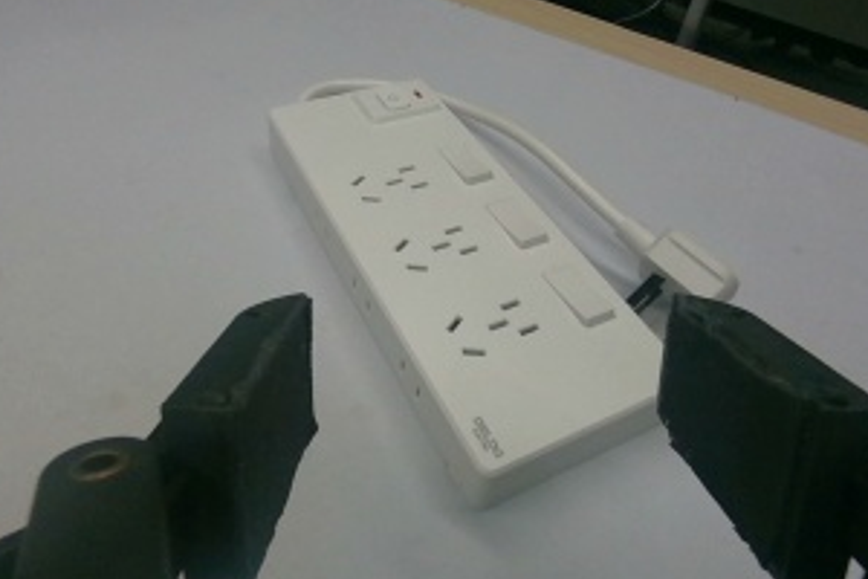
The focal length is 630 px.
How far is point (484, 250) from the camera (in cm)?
25.1
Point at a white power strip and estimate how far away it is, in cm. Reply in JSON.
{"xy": [522, 351], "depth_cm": 21.9}
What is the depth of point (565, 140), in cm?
35.0
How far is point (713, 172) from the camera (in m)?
0.340
